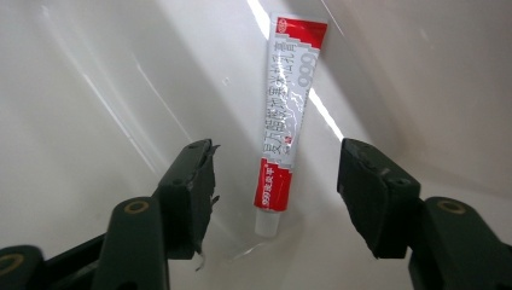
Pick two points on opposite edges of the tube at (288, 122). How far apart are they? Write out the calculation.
Physical size ≈ 13.4 cm
Opposite edges: (278, 225), (299, 17)
Size in pixels = √((299 − 278)² + (225 − 17)²) = 209 px
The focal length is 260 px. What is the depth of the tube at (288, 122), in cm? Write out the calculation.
Distance = focal length × physical size / size in pixels = 260 × 13.4 / 209 = 16.7 cm
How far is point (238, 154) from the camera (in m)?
0.174
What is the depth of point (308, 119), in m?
0.169
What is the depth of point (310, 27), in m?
0.157
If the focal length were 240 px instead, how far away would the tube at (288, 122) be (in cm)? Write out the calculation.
Distance = focal length × physical size / size in pixels = 240 × 13.4 / 209 = 15.4 cm
